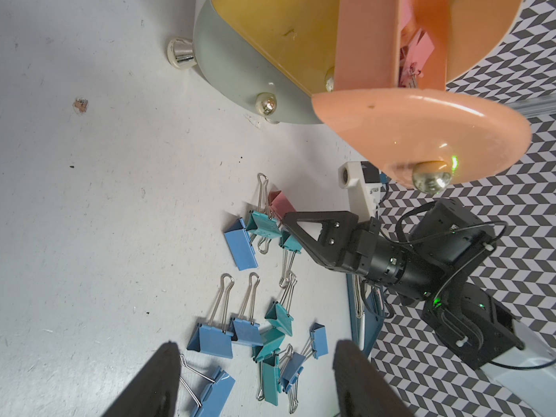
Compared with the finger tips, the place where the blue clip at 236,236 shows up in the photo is higher.
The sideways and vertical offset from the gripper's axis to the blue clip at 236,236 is 0.7 centimeters left and 9.5 centimeters down.
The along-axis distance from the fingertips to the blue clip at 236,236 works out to 19.8 centimeters.
